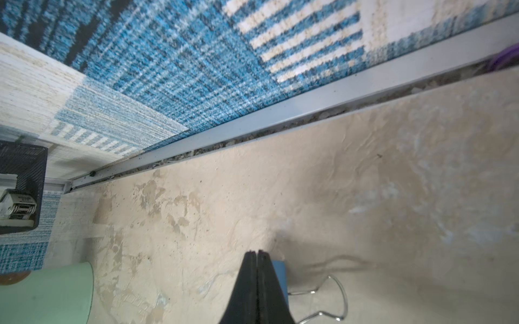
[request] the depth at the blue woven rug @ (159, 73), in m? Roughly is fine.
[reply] About 0.16 meters
